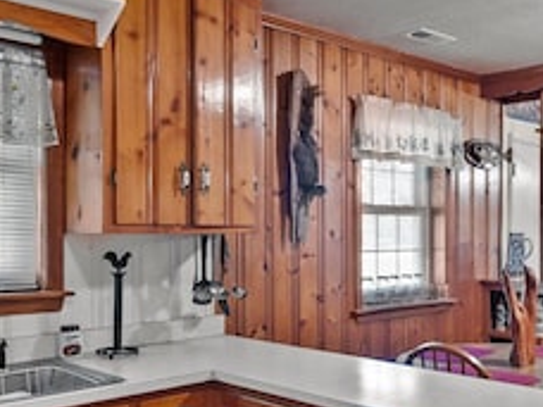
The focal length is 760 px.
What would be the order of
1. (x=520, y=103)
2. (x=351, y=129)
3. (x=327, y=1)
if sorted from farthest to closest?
(x=520, y=103)
(x=351, y=129)
(x=327, y=1)

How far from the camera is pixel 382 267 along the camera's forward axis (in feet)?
15.2

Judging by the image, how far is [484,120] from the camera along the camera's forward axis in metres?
5.20

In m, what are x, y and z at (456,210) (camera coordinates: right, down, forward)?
(1.23, 0.05, 4.95)

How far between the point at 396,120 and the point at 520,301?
1.42 m

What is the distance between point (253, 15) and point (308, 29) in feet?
2.57

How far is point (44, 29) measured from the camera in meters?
2.62

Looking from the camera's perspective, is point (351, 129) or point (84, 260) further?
point (351, 129)

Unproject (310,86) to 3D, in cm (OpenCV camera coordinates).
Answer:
(22, -61, 405)

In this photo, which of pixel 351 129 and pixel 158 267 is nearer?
pixel 158 267

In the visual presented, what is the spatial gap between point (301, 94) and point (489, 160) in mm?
1794

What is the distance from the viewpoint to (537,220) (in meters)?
5.55

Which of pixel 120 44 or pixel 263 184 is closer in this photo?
pixel 120 44

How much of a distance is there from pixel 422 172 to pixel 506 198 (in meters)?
0.86

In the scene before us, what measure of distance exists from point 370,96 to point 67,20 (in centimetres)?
217

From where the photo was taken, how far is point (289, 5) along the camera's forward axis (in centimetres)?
377

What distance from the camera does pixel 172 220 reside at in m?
3.04

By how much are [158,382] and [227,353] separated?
1.82 feet

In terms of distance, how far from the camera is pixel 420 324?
15.3 ft

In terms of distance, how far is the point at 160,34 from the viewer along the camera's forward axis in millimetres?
3050

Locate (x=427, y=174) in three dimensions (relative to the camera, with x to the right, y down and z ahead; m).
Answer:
(1.02, -0.18, 4.90)

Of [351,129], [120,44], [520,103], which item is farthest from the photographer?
[520,103]

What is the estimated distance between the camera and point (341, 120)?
4.34m
